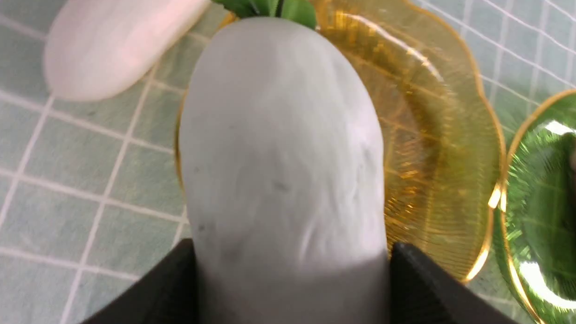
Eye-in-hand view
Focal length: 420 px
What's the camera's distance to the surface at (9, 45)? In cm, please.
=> Its depth is about 24.2 cm.
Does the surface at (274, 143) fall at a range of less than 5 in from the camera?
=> yes
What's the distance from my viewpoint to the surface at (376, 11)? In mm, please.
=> Depth: 306 mm.
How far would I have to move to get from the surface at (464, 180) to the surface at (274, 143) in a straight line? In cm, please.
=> Estimated: 28.0 cm.
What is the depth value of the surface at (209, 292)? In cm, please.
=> Close to 9.8 cm.
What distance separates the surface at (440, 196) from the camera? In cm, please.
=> Maybe 34.0 cm.
